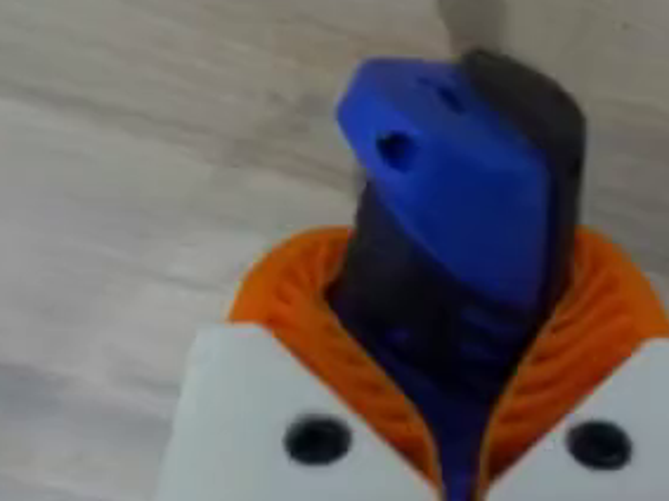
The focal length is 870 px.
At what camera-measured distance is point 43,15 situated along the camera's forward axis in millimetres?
222

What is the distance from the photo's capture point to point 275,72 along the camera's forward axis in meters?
0.22

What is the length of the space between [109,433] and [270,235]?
0.323ft

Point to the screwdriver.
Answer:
(459, 197)

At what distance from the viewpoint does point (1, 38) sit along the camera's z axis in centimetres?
22.7

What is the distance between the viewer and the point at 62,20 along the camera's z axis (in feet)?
0.73

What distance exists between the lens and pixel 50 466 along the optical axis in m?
0.31

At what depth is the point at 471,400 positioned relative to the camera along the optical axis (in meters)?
0.17

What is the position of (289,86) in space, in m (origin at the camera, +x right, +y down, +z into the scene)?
(-0.011, -0.042, 0.222)

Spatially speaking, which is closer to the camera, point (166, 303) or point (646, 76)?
point (646, 76)

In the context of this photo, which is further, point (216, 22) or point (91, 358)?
point (91, 358)

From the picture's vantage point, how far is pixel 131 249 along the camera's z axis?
25.7cm

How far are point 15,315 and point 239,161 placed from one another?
9.2 cm

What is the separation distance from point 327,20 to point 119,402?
14.7 centimetres

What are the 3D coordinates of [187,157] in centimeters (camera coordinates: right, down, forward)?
(-3.9, -2.5, 23.8)

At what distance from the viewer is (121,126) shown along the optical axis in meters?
0.24

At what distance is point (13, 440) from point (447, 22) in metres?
0.20

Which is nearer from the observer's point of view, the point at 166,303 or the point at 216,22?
the point at 216,22
